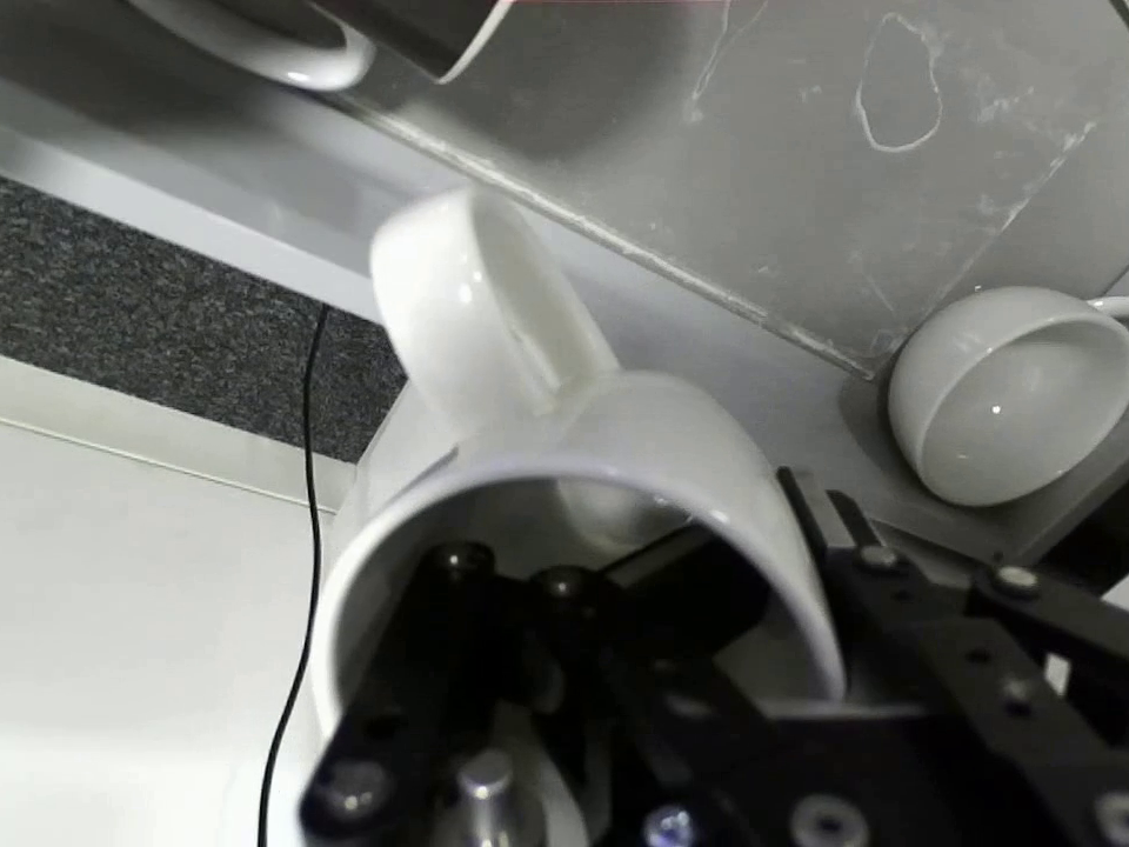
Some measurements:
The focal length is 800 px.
Input: Please report the distance between the lens and the pale cup. Answer in cm.
Output: roughly 36.6 centimetres
Input: Could you tell me the width of the pale cup, in cm?
Output: roughly 9.6 centimetres
